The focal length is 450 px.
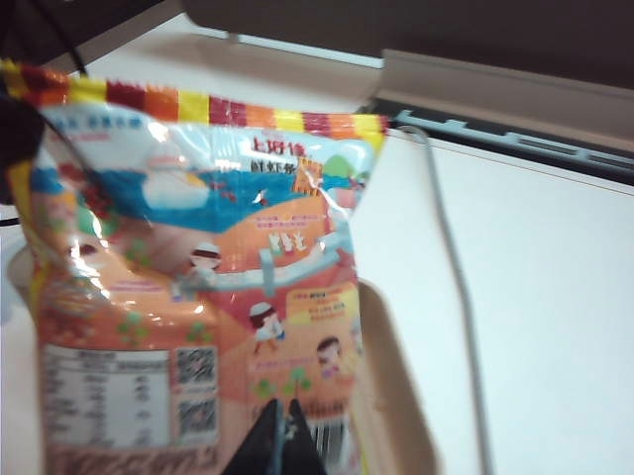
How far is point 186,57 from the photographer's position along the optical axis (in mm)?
790

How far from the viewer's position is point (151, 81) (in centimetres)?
73.9

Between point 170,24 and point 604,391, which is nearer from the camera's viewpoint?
point 604,391

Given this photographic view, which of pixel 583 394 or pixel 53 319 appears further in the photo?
pixel 583 394

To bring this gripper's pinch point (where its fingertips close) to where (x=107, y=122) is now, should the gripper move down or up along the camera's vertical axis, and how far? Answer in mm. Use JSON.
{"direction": "up", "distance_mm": 73}

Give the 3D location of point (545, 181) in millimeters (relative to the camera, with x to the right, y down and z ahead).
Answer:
(242, -59, 493)

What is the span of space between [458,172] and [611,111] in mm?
193

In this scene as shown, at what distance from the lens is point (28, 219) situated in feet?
0.48

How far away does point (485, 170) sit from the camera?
0.51 m

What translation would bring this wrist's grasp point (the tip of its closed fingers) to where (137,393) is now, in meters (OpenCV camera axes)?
(-0.052, 0.014, 0.053)

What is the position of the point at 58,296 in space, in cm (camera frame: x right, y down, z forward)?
(-8.3, 1.9, 14.3)

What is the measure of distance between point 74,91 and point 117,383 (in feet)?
0.31

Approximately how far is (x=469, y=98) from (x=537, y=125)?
9.3cm

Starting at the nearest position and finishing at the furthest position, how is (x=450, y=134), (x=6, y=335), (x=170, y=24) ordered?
(x=6, y=335) < (x=450, y=134) < (x=170, y=24)

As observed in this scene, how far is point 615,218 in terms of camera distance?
44.6 cm

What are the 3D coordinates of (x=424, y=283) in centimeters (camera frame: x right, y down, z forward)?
(9.3, 4.3, 41.1)

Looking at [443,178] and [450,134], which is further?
[450,134]

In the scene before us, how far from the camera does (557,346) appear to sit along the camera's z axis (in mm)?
357

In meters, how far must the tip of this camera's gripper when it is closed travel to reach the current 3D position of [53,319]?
0.09

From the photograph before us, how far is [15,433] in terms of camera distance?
34.3 cm

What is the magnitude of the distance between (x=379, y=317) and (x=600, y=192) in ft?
1.00

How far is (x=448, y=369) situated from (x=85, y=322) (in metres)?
0.28

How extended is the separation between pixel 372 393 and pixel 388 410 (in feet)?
0.07

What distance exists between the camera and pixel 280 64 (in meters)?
0.74

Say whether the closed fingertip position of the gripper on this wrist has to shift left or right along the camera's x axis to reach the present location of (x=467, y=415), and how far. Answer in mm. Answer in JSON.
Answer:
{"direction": "right", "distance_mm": 113}

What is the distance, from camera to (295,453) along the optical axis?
0.261ft

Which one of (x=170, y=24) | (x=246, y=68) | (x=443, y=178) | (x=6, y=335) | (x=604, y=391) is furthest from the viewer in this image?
(x=170, y=24)
